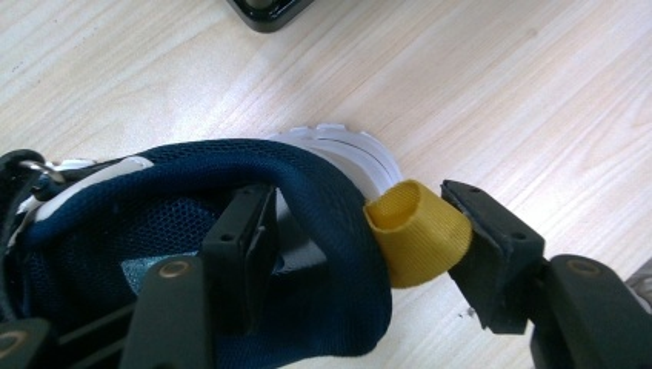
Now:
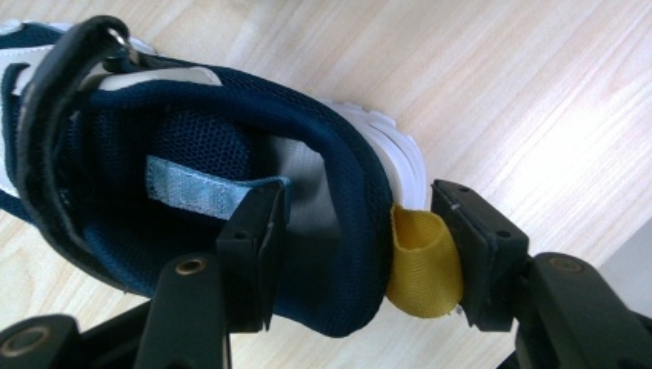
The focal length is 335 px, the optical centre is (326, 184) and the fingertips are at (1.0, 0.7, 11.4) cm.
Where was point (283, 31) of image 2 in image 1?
[292, 68]
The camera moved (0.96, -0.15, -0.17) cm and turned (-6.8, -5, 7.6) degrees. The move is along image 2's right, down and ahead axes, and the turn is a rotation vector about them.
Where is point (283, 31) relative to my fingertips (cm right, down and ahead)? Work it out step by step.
In image 1: (292, 68)
Lens distortion: small
Without the rotation = (292, 68) rotated by (6.8, 5, -7.6) degrees = (302, 26)
Disparity in x = 302 - 283 = 19 px
Pixels from centre = 302 - 326 = -24 px
Depth = (focal length * move right - pixels from centre * move ahead) / disparity = (335 * 0.96 - (-24) * (-0.17)) / 19 = (321.6 - 4.08) / 19 = 317.52 / 19 = 16.7 cm
Right of the camera = (x - centre x) * depth / focal length = (283 - 326) * 16.7 / 335 = -2.1 cm
Down from the camera = (y - centre y) * depth / focal length = (31 - 184) * 16.7 / 335 = -7.6 cm
Offset = (right, down, depth) - fingertips = (-2.1, -7.6, 16.7) - (1.0, 0.7, 11.4) = (-3.1, -8.3, 5.3) cm
Would the fingertips close on that exact spot? no
